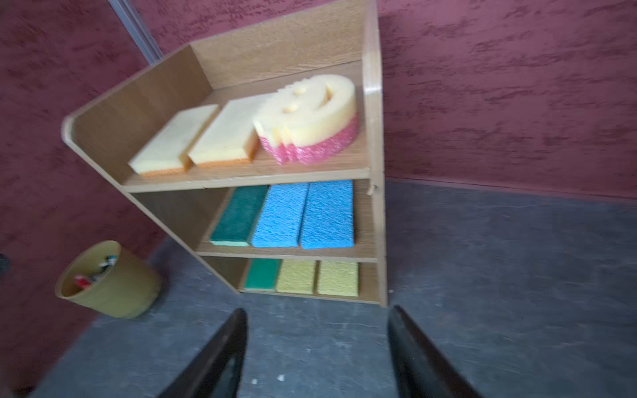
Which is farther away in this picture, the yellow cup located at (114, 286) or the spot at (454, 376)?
yellow cup located at (114, 286)
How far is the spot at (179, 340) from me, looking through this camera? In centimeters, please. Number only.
46.6
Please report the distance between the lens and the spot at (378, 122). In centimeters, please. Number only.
16.3
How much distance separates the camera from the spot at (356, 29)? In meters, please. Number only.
0.334
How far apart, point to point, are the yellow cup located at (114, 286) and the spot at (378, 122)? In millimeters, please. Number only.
568
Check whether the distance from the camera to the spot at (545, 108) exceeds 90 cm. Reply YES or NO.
NO
